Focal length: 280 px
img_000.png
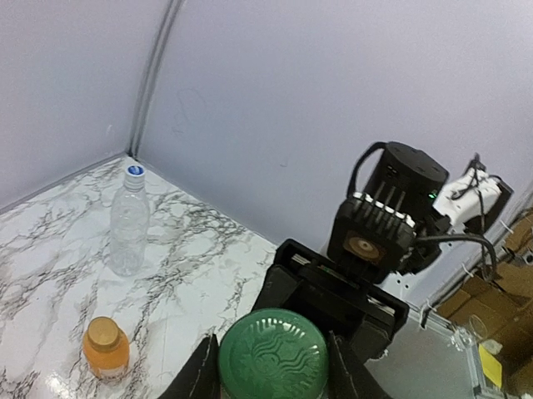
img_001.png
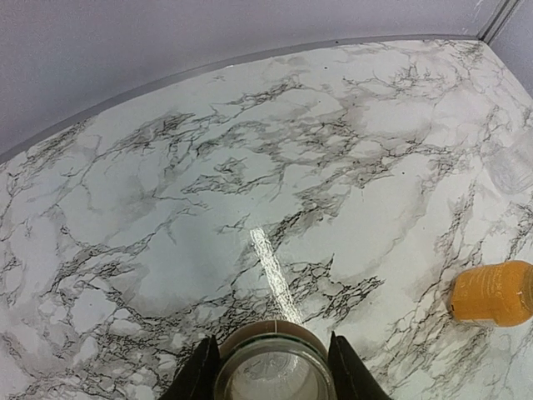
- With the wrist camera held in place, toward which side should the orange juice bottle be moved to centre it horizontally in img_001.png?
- left
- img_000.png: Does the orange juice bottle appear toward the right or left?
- left
